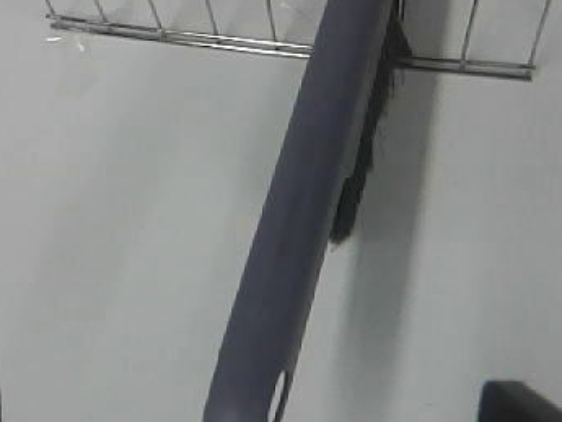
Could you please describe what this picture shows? A long dark bar slants across a pale surface, with a dark, rough-edged strip beside it and part of a metal wire rack along the top.
From where this photo was taken, how far away is the point at (259, 189)? 18.6 inches
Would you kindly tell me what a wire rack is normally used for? A wire rack is normally used for holding or storing items.
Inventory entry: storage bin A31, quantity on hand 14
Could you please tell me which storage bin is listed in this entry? Bin A31
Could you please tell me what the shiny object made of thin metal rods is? It appears to be part of a wire rack.
